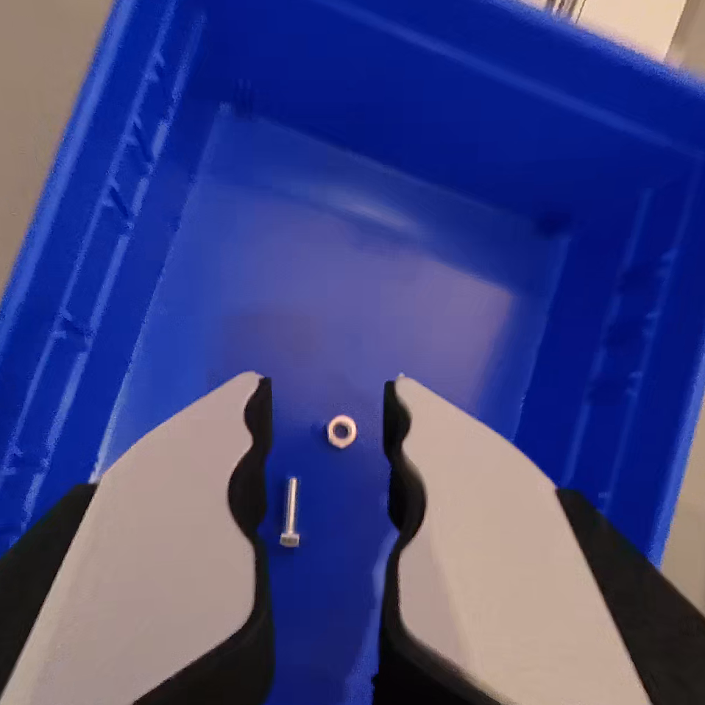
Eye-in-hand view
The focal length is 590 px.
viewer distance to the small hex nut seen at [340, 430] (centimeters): 27.7
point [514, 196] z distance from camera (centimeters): 29.8
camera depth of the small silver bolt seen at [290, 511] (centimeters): 25.7
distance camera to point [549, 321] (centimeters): 30.2
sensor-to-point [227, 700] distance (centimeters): 6.5
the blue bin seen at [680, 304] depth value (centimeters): 22.1
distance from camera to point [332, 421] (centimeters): 27.0
